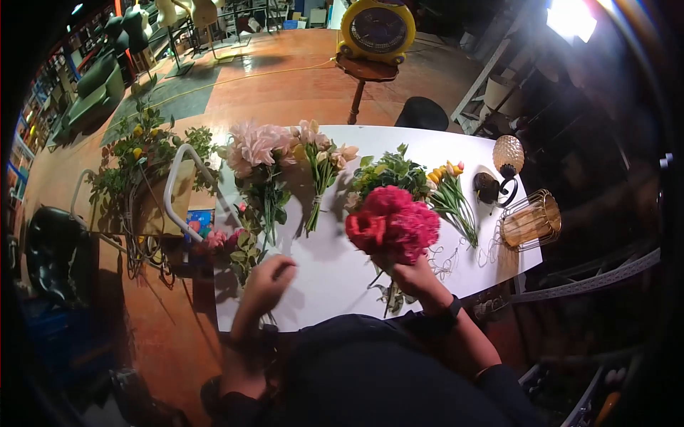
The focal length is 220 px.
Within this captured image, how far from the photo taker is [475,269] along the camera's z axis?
0.671 metres

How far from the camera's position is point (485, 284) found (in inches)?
25.93

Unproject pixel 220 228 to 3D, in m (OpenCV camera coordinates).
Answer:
(-0.365, 0.055, 0.591)

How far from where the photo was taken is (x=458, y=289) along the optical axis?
2.077 feet

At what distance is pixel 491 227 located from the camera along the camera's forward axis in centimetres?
74.6

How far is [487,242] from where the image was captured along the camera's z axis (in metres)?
0.718

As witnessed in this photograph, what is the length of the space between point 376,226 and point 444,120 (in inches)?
56.49

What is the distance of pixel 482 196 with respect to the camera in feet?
2.542

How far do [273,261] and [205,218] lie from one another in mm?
583

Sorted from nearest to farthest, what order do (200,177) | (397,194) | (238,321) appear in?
(397,194) < (238,321) < (200,177)

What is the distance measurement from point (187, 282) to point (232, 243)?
3.526ft

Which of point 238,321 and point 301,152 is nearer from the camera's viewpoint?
point 238,321

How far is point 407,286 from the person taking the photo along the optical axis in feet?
0.987

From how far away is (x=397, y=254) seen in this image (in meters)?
0.255

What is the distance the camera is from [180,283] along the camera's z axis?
45.80 inches

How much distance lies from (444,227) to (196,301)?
55.47 inches

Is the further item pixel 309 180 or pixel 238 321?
pixel 309 180

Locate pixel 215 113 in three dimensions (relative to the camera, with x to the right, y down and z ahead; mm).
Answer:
(-1174, -901, 1665)

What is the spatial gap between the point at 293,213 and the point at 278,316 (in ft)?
1.014

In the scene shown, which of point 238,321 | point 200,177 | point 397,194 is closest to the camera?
point 397,194

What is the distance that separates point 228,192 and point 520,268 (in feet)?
3.966

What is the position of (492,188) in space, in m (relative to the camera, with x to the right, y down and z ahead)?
(0.625, -0.089, 0.748)
